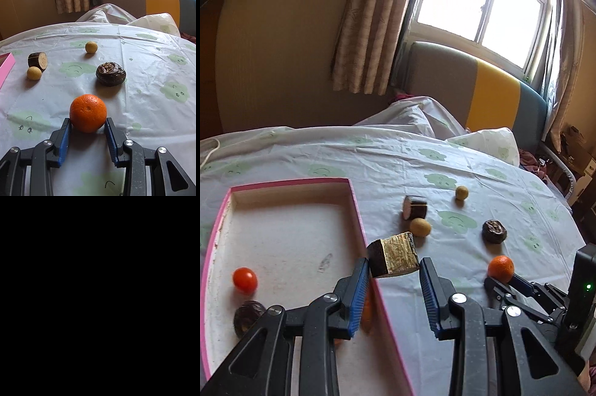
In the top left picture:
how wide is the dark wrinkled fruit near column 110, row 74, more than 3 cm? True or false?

True.

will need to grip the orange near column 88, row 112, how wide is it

I'd put it at 3.8 cm.

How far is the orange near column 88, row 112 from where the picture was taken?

The camera is 10.1 cm from the orange near column 88, row 112.

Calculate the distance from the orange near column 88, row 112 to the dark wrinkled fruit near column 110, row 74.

The distance is about 7.1 cm.

